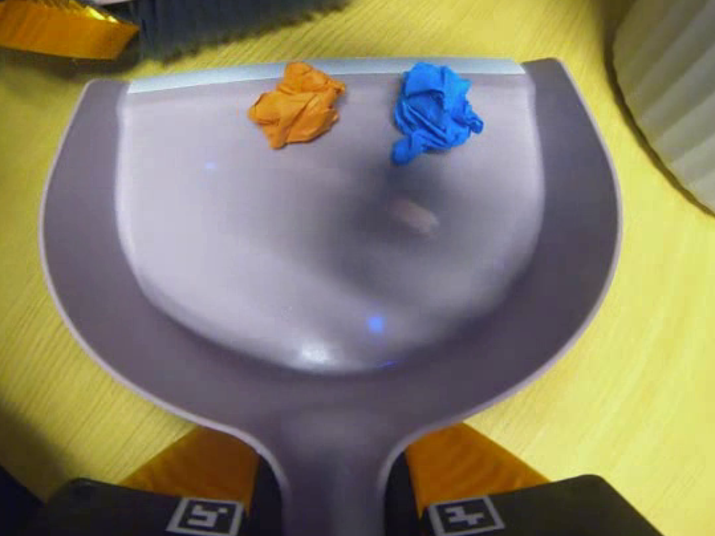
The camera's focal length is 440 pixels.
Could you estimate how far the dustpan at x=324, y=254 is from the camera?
6.6 inches
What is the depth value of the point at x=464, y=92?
6.2 inches
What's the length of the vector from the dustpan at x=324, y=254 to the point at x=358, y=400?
2.6 inches
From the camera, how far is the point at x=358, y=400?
5.4 inches
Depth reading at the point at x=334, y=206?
6.7 inches
